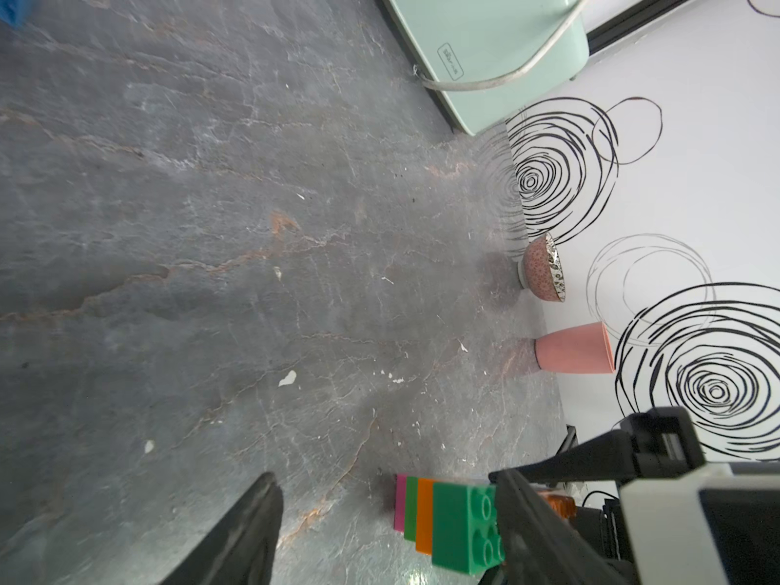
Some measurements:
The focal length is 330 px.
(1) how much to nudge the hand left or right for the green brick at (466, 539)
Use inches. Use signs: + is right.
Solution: 1.5
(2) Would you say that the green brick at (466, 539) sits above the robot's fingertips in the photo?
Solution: no
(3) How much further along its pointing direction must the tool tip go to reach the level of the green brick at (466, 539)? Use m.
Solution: 0.024
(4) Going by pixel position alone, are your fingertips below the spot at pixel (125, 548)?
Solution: no
